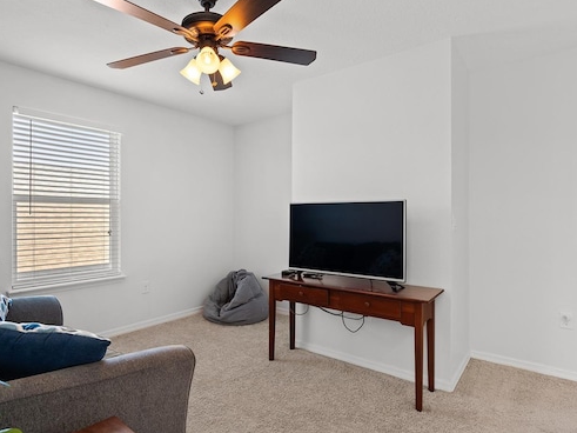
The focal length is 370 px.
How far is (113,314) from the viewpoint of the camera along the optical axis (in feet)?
12.0

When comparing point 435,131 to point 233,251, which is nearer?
point 435,131

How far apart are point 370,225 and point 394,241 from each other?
21cm

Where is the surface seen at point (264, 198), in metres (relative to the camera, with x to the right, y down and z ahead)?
(-0.30, -0.23, 4.68)

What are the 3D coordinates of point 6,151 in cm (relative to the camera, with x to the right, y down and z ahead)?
(-230, -53, 295)

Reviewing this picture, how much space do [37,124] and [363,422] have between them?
3449mm

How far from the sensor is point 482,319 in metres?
3.14

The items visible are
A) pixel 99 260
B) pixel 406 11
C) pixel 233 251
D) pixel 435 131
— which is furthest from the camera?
pixel 233 251

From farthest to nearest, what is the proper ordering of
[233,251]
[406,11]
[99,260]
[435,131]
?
[233,251] → [99,260] → [435,131] → [406,11]

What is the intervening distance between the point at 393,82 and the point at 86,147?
9.33 ft

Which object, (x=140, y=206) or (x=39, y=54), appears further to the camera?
(x=140, y=206)

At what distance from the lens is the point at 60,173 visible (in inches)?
131

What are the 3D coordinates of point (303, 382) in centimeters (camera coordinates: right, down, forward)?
(11, 119, 265)

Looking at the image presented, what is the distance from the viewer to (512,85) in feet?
9.88

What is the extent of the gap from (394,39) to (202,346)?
2.96 metres

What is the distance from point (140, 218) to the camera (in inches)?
154

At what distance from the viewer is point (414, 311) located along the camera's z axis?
236 cm

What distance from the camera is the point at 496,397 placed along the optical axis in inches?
97.3

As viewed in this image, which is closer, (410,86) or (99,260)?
(410,86)

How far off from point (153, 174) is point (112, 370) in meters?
3.05

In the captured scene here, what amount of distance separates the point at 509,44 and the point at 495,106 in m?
0.53

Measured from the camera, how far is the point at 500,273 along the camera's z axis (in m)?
3.07

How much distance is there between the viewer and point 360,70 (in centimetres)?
302
